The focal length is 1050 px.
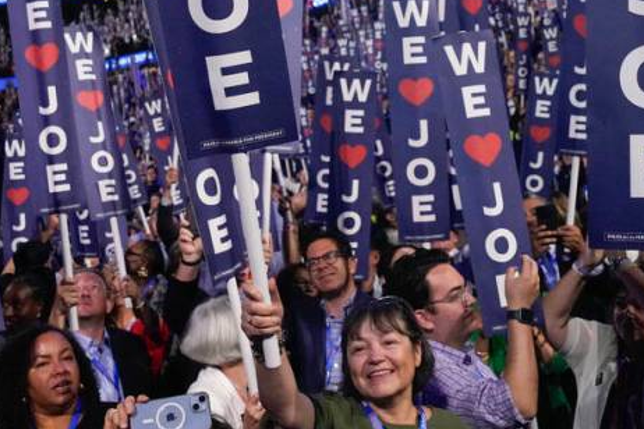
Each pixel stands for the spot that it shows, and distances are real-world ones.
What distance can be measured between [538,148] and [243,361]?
15.5 ft

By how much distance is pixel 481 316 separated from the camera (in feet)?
15.8

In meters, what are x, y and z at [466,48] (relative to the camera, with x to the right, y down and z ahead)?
(0.71, -0.82, 5.11)

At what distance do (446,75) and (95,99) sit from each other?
12.1ft

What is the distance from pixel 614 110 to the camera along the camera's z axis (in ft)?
8.83

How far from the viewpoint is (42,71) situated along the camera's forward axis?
22.2 feet

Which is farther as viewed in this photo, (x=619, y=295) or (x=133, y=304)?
(x=133, y=304)

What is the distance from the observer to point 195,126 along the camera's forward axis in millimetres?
3077

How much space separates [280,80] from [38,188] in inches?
161

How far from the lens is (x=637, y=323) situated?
379 centimetres

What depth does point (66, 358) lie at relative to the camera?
13.2ft

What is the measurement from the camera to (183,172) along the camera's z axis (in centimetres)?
473

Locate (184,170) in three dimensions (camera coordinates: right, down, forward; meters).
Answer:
(-0.59, -0.19, 4.59)

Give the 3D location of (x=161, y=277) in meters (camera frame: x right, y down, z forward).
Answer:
(-1.29, 0.50, 8.60)

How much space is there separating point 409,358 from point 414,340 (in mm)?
78

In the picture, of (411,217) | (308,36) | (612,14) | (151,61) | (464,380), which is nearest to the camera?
(612,14)

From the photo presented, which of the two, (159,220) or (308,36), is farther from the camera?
(308,36)

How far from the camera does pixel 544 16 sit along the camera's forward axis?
728 inches

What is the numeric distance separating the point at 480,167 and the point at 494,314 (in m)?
0.70

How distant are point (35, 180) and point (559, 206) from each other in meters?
3.96

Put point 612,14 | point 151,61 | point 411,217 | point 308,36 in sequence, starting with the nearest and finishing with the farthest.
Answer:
point 612,14 → point 411,217 → point 308,36 → point 151,61

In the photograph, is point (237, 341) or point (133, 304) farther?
point (133, 304)

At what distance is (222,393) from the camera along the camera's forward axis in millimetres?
4397
